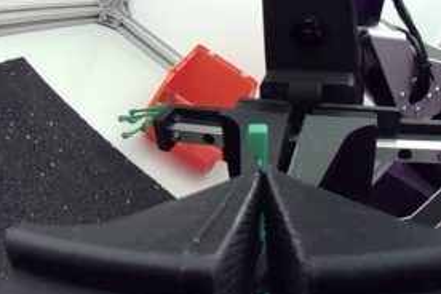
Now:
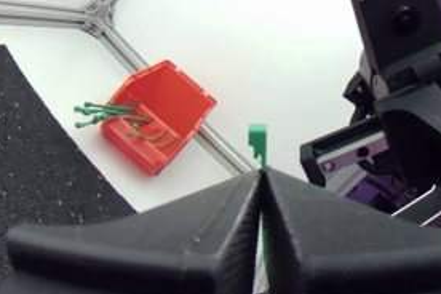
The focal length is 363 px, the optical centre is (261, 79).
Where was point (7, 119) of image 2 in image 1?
[44, 142]
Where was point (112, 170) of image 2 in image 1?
[167, 176]
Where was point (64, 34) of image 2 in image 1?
[80, 32]
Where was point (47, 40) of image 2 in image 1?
[63, 42]
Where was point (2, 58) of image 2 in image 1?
[23, 72]
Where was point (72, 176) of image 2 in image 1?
[129, 193]
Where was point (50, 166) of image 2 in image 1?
[104, 187]
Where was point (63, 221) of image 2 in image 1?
hidden
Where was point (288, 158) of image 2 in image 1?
hidden
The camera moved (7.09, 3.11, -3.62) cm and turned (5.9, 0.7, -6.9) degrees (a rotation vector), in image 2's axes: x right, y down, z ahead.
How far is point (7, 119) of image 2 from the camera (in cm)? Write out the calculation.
Same point in image 1: (44, 142)
Lens distortion: too large to triangulate
Estimated depth ≈ 42.3 cm
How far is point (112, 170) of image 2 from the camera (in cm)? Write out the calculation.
Same point in image 1: (167, 176)
Lens distortion: too large to triangulate
Estimated depth ≈ 54.2 cm
